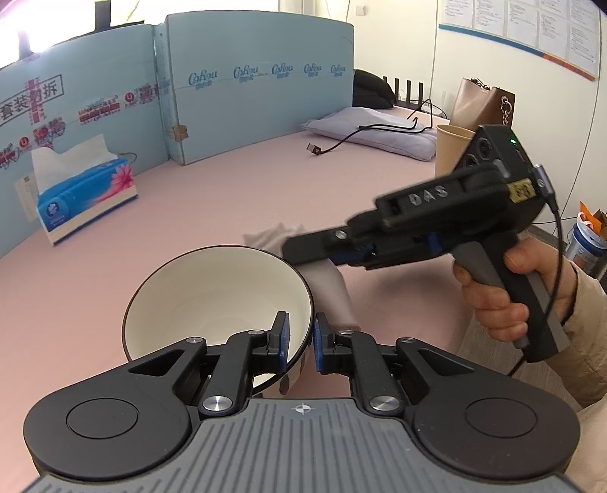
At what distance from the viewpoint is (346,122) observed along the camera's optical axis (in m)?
0.526

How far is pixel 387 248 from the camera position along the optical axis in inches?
7.75

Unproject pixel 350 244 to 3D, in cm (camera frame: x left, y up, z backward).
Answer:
(-2.8, 0.6, -16.5)

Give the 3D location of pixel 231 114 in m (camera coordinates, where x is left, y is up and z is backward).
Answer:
(0.125, 0.248, -0.446)

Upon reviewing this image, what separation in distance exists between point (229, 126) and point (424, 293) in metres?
0.421

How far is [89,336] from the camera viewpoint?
17.8 centimetres

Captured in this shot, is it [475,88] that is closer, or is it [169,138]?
[169,138]

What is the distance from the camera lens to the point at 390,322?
0.200m

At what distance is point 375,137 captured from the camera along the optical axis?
48.3cm

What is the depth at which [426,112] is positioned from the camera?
1619 millimetres

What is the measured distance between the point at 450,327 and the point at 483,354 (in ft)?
3.146

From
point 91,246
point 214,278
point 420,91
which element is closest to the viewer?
point 214,278

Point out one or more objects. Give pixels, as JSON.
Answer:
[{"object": "window", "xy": [34, 27]}, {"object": "beige sleeve", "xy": [584, 337]}]

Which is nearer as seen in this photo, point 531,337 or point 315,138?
point 531,337

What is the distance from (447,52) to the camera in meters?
1.333

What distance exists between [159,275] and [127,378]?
0.107 m

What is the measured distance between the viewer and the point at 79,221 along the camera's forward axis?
0.286m

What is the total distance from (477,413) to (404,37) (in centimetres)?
219.6
